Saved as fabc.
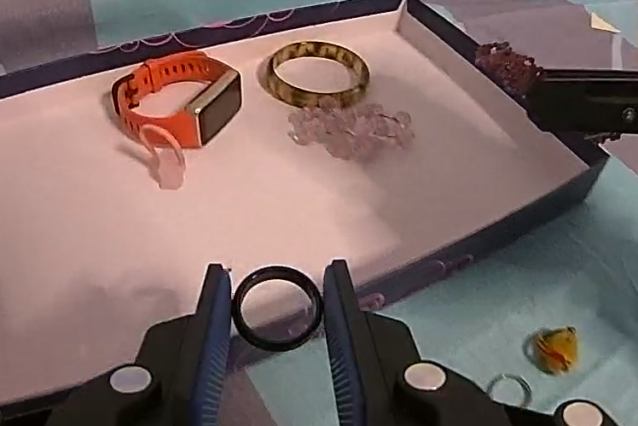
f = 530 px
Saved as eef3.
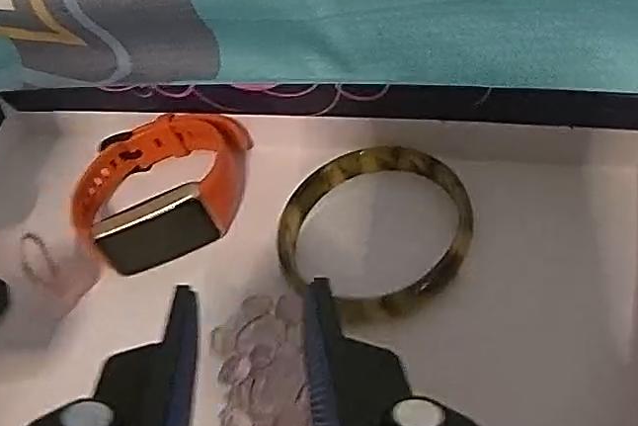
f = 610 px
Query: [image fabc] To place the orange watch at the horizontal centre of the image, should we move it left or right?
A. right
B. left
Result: A
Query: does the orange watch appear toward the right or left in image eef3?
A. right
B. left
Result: B
